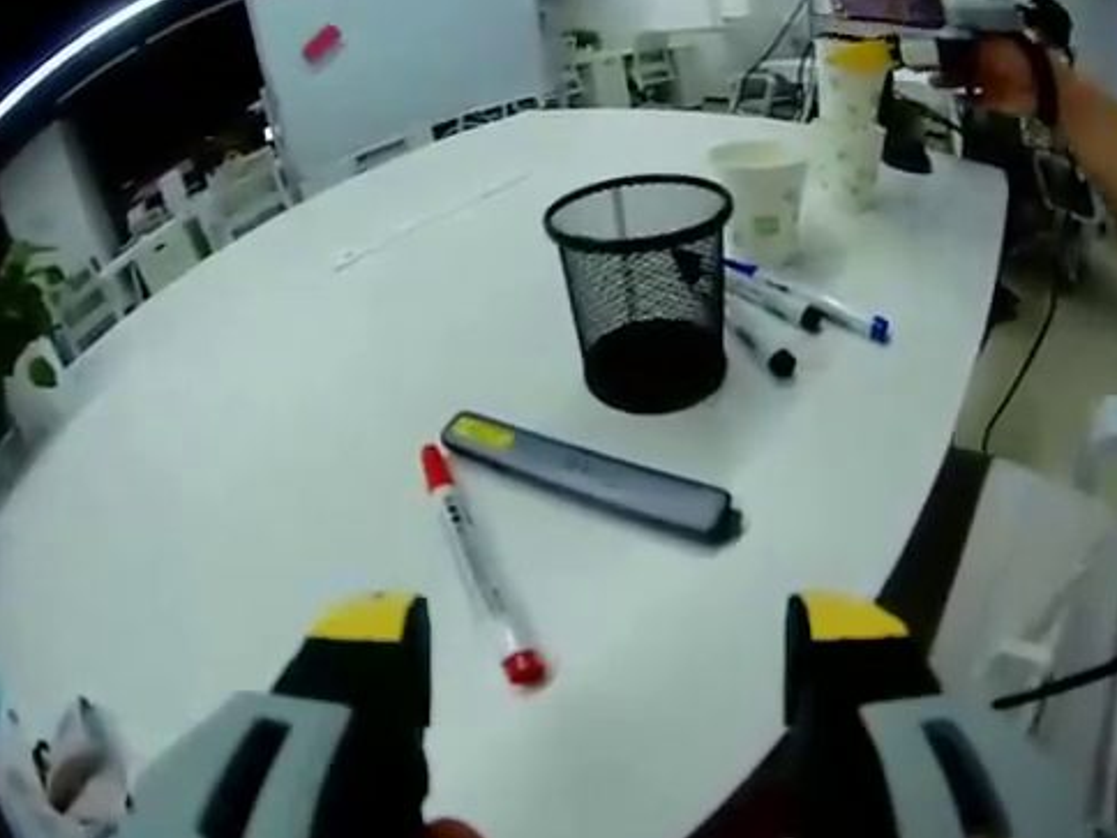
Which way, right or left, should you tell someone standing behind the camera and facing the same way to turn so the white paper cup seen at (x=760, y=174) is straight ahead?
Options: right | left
right
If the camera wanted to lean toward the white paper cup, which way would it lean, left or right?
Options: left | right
right
